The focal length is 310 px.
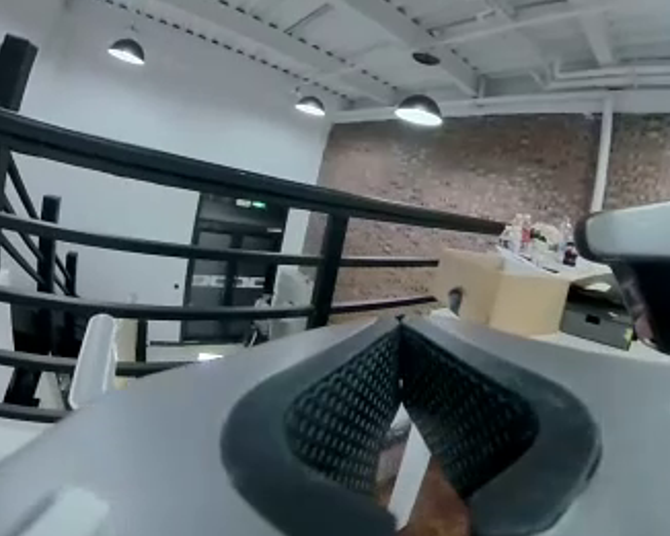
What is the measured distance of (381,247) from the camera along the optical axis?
5326 mm

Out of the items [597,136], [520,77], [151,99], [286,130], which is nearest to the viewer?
[597,136]

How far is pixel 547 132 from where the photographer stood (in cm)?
288.2

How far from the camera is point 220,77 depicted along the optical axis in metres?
4.982

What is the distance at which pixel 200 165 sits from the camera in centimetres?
74.3

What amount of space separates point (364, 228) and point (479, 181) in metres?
2.417

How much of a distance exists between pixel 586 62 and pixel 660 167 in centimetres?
144.4

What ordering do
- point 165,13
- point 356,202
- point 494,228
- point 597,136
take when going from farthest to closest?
1. point 165,13
2. point 597,136
3. point 494,228
4. point 356,202

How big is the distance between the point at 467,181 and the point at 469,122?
89.5cm

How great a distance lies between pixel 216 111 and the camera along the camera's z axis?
205.92 inches

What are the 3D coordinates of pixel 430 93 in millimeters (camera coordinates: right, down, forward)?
(1580, -2906, 4489)

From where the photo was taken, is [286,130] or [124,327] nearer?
[124,327]

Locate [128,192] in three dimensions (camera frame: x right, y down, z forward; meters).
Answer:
(-3.655, -1.099, 5.041)

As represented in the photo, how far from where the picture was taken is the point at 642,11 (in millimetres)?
1195

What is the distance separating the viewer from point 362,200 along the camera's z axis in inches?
41.14

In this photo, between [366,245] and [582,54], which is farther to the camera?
[366,245]

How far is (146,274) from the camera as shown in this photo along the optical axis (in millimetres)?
5691

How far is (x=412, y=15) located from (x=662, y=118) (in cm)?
296.5

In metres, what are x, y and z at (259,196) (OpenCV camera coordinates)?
(-0.213, -0.192, 0.859)

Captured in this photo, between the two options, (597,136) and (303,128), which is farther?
(303,128)

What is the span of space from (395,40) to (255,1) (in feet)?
6.344

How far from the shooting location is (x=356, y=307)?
120.8 cm

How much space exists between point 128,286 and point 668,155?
8015 mm
